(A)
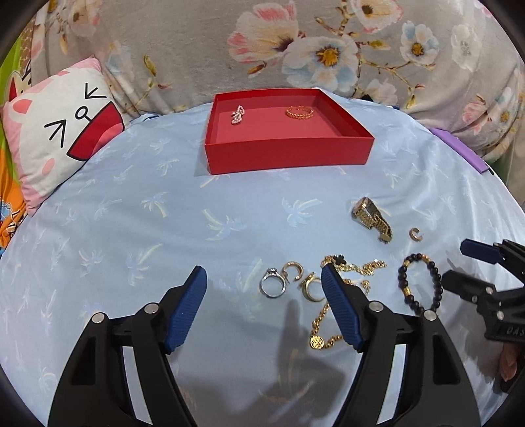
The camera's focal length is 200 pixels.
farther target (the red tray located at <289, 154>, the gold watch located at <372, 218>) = red tray
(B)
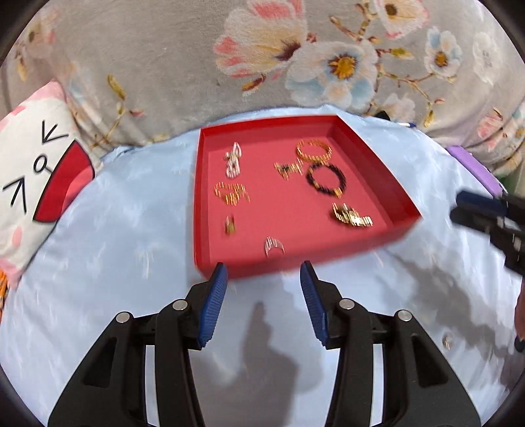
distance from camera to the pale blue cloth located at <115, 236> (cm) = 23
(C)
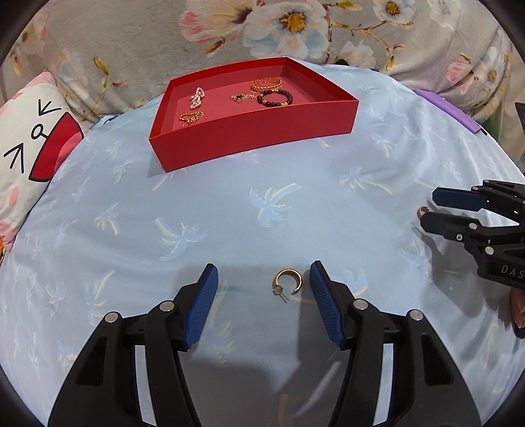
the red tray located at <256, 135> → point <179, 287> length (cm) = 16
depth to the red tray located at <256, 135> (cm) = 20
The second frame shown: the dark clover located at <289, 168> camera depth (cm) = 30
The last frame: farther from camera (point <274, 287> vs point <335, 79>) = point <335, 79>
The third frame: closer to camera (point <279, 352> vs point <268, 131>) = point <279, 352>
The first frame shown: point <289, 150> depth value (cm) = 25
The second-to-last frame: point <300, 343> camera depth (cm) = 14
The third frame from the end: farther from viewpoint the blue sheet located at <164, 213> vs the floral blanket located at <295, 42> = floral blanket
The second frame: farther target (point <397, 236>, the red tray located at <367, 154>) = red tray located at <367, 154>
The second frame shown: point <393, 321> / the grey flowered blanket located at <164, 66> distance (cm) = 46
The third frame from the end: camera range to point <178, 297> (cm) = 8
